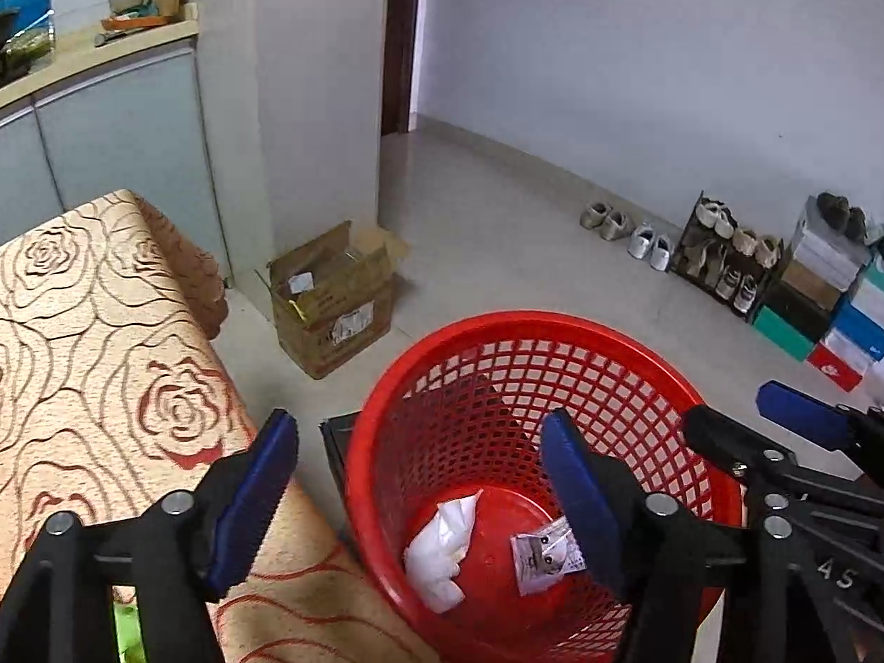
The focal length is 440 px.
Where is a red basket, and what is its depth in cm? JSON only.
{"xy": [450, 424], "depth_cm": 28.4}
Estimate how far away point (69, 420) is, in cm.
16.7
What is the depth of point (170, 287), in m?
0.246
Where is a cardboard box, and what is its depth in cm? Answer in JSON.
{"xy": [331, 290], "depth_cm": 91.4}
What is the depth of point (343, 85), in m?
0.818
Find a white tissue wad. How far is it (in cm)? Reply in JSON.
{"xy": [434, 555], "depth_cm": 27.9}
